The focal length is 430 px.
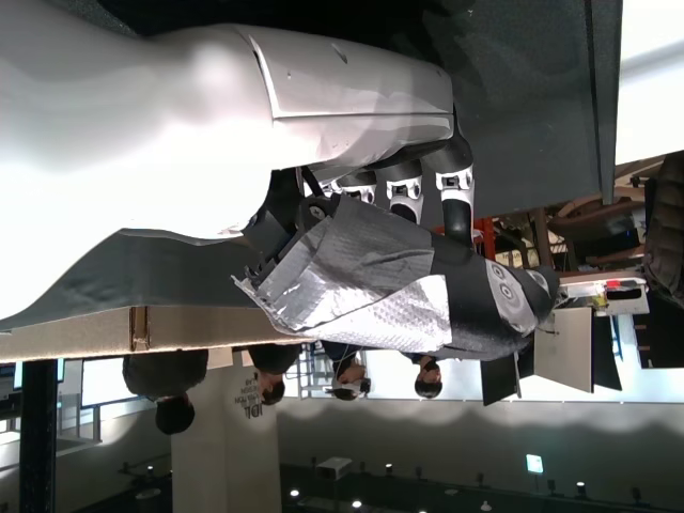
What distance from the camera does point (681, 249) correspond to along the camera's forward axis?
4.678 feet

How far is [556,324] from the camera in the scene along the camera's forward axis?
1622 mm

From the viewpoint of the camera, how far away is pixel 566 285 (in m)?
1.518
